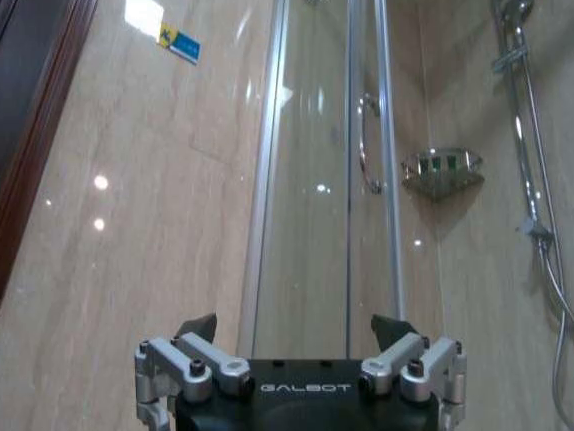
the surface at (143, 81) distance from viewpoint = 87.6 cm
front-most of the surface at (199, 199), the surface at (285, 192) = The surface at (199, 199)
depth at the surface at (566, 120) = 110.1 cm
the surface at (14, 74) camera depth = 80.2 cm
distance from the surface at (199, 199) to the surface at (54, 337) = 39.4 cm
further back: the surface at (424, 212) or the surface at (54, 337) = The surface at (424, 212)
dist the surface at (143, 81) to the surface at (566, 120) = 132.9 cm
